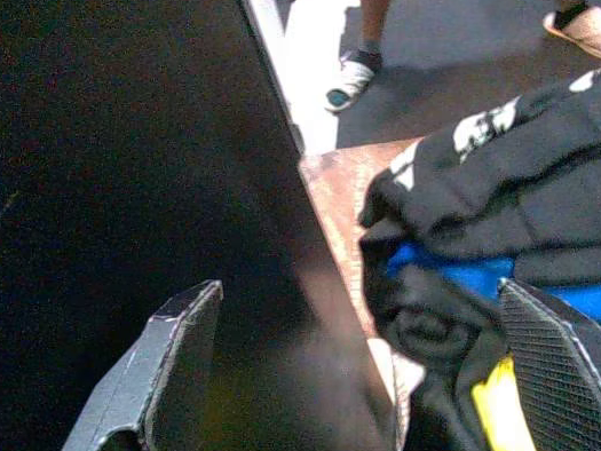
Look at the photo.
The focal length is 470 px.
[request] Depth of the spot at pixel (593, 259) from the viewer? Roughly is fine.
[reply] 22cm
[request] i need the depth for the spot at pixel (584, 416)
Roughly is fine.
[reply] 7cm
[request] Tell me if the spot at pixel (583, 120) is nearer to the camera than 60cm.
[reply] yes
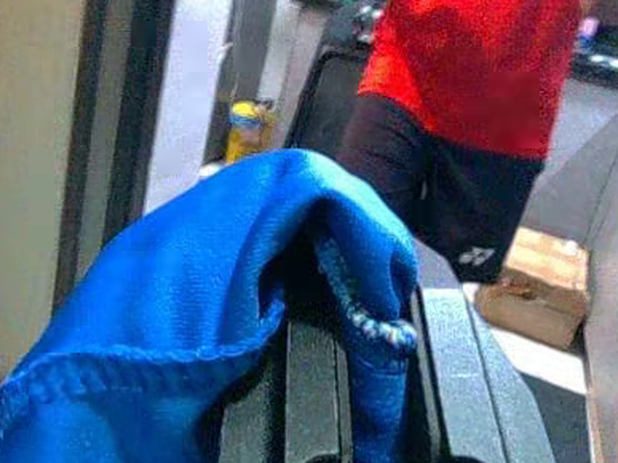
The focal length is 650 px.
[request] Depth of the spot at pixel (428, 369) from the viewer? Roughly is fine.
[reply] 8cm
[request] i need the depth for the spot at pixel (34, 391)
Roughly is fine.
[reply] 8cm
[request] Tell me if the spot at pixel (224, 198) is nearer to the camera than 4cm.
[reply] no
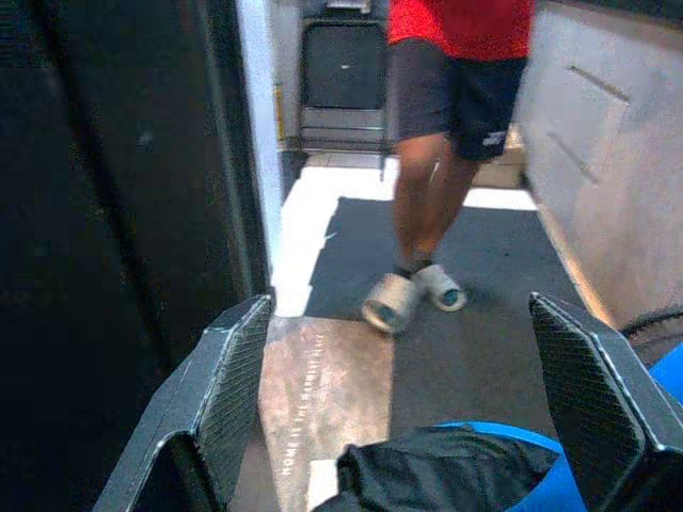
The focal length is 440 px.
[request] Depth of the spot at pixel (425, 128) from the viewer? Roughly is fine.
[reply] 96cm
[request] i need the depth for the spot at pixel (430, 272)
Roughly is fine.
[reply] 125cm
[request] Tell me if the spot at pixel (556, 284) is nearer to the camera than 100cm.
[reply] no
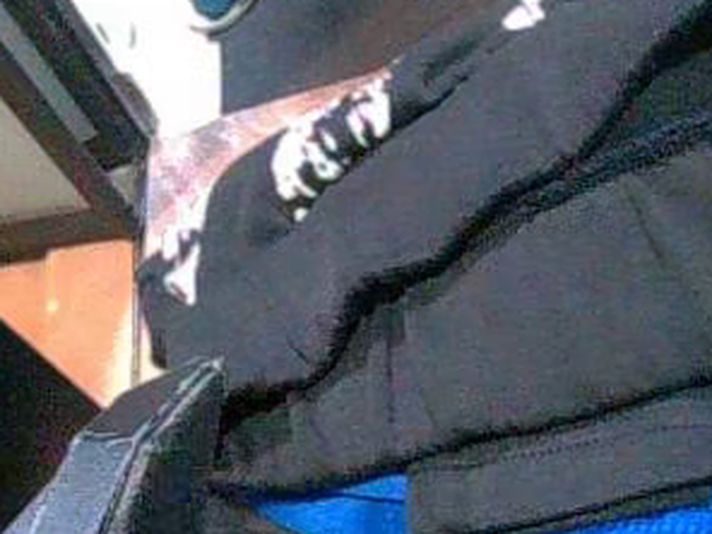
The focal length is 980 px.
[request] Depth of the spot at pixel (39, 241) from the viewer? Roughly is fine.
[reply] 106cm
[request] i need the depth for the spot at pixel (196, 446)
Roughly is fine.
[reply] 10cm
[request] Tell me if the spot at pixel (186, 482) is nearer to the camera than 20cm.
[reply] yes
